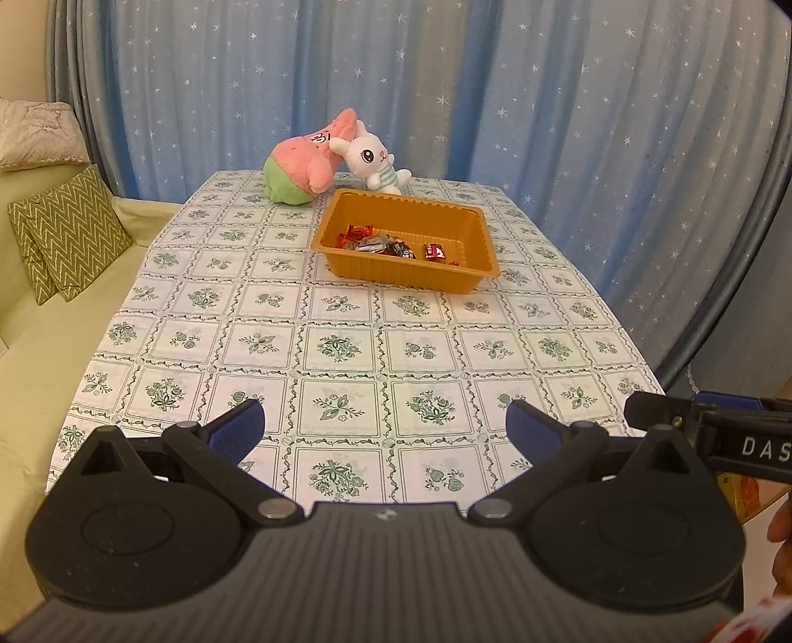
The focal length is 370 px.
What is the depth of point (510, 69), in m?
0.79
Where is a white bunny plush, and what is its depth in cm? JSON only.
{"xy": [367, 157], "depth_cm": 71.1}
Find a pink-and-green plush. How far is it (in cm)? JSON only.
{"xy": [301, 166], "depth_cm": 66.6}
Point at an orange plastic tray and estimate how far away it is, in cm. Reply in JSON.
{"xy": [419, 222], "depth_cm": 66.5}
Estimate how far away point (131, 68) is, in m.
0.87
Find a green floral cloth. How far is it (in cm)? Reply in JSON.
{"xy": [386, 391], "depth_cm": 40.7}
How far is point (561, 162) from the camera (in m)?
0.94
